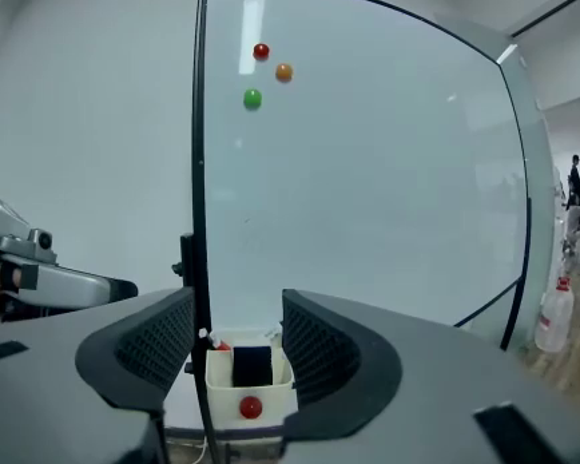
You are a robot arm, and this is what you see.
**Question:** What is the depth value of the surface at 203,95 in m? Digits only.
**Answer:** 0.263

**Question:** Report the depth value at the surface at 112,118. Answer in m. Digits only.
**Answer:** 0.229

**Question:** If I drew a straight line from the surface at 410,135 to the surface at 306,80, how long would it be in m? Digits only.
**Answer:** 0.253

**Question:** Estimate the real-world distance between the surface at 112,118 and the surface at 145,12. Answer in m. Digits only.
**Answer:** 0.265

**Question:** how far away is the surface at 333,310 from the surface at 203,95
Answer in m. Digits only.
**Answer:** 0.348

**Question:** Which lies at a shorter distance from the camera: the surface at 333,310 or the surface at 306,80?
**Answer:** surface at 333,310

**Question:** Where along the depth axis is the surface at 145,12, counting from the camera in m? Digits only.
**Answer:** 0.192

**Question:** Can you tell if the surface at 410,135 is more than 0.7 m away from the camera? Reply YES or NO.
**Answer:** NO

